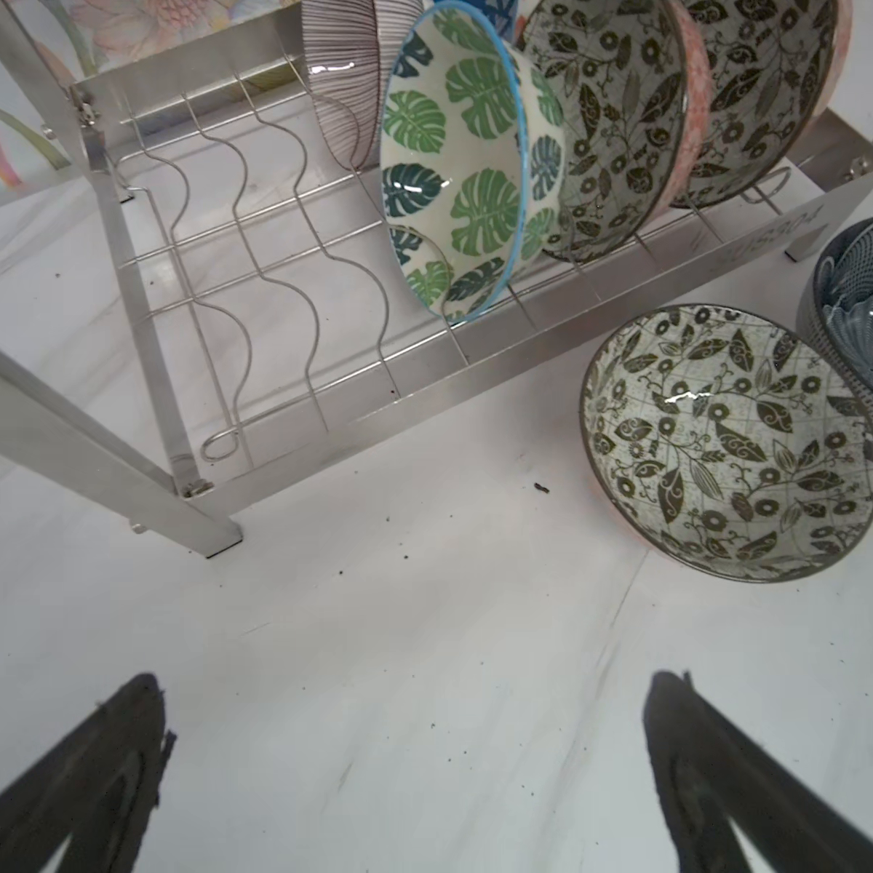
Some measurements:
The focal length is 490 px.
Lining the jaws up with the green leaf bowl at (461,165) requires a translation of 3.5 cm to the right and 8.6 cm up.
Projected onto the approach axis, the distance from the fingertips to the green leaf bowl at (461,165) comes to 24.1 cm.
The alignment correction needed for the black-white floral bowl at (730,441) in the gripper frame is 16.6 cm to the right and 3.0 cm down.
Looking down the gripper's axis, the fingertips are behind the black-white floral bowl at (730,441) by 15.2 cm.
